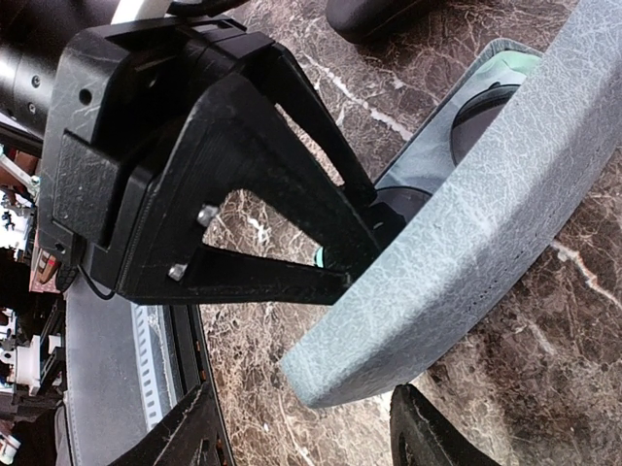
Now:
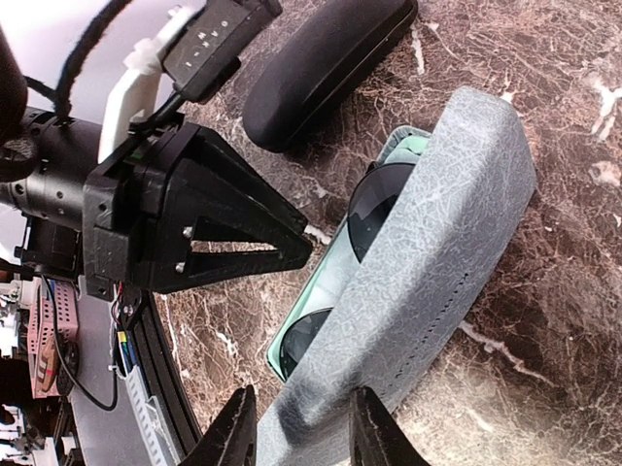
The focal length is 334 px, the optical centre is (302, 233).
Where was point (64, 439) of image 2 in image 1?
[51, 337]
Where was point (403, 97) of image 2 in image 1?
[495, 15]
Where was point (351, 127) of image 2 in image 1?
[438, 32]
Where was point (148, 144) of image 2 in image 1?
moved
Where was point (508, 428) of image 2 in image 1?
[572, 353]
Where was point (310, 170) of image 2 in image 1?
[389, 64]
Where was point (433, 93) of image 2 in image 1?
[526, 16]
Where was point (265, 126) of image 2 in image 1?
[350, 13]
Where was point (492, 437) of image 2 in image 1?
[552, 362]
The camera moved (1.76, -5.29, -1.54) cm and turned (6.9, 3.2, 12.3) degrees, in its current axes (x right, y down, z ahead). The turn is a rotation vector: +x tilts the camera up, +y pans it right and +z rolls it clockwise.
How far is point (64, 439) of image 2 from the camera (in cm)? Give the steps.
Match in image 1: (51, 337)
Lens distortion: too large to triangulate
Estimated depth ≈ 53.5 cm
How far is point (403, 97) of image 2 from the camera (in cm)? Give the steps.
Match in image 1: (495, 15)
Lens distortion: too large to triangulate
Estimated depth ≈ 18.9 cm
